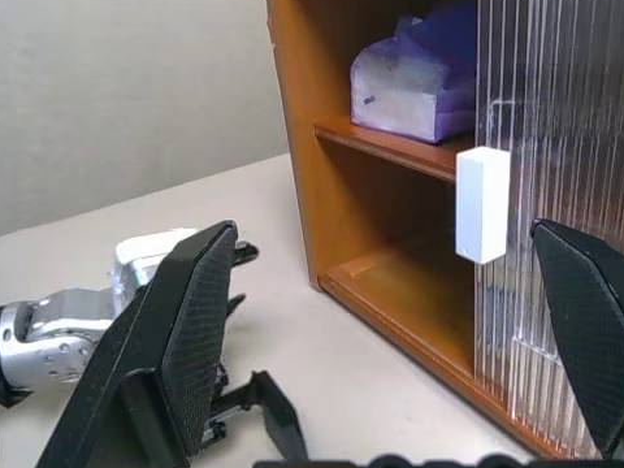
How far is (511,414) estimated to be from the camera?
31.2 cm

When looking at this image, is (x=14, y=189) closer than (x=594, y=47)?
No

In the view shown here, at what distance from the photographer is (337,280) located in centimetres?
46.7

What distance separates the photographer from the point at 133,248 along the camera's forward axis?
27.3 centimetres

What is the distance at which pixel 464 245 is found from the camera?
0.868ft

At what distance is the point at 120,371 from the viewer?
69 mm

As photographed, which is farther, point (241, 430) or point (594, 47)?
point (241, 430)

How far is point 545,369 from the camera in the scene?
0.276 metres

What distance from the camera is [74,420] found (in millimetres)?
65

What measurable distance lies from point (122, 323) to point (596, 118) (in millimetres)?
200

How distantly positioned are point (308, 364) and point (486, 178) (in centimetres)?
23.3

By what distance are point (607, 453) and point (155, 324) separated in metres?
0.070

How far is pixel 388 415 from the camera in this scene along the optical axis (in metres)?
0.360

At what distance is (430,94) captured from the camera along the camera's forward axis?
0.334m

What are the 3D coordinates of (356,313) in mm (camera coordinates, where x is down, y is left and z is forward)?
(69, -39, 446)

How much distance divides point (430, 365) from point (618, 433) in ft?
1.008

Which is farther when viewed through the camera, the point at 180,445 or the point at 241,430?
the point at 241,430

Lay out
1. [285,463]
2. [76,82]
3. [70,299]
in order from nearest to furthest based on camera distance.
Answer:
[285,463], [70,299], [76,82]

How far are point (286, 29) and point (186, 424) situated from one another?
356mm

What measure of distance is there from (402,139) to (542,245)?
0.876 feet

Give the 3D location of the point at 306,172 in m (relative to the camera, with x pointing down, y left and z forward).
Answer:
(-0.052, 0.005, 0.432)

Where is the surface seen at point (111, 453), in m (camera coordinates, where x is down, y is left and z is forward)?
(0.027, 0.025, 0.066)

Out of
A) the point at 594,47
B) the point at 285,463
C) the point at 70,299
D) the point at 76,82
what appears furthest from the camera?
the point at 76,82
